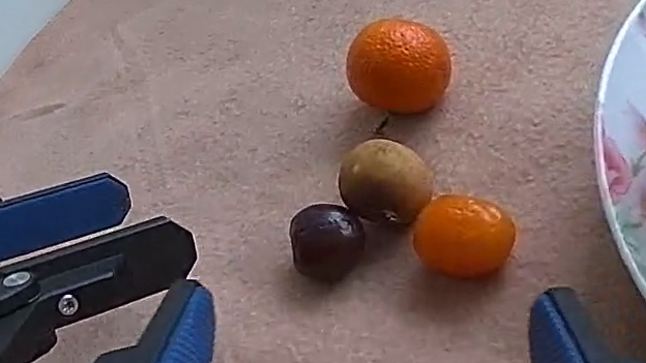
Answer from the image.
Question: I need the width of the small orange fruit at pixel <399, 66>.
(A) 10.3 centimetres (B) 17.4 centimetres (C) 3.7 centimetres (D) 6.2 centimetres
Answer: C

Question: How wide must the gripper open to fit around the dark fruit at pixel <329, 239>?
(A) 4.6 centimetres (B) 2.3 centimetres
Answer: B

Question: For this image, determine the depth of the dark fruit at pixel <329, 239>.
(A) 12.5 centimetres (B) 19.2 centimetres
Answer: B

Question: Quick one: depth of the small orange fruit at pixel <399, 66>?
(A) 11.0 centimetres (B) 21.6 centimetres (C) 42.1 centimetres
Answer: B

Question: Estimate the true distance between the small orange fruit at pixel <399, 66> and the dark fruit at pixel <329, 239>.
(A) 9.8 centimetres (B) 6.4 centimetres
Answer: B

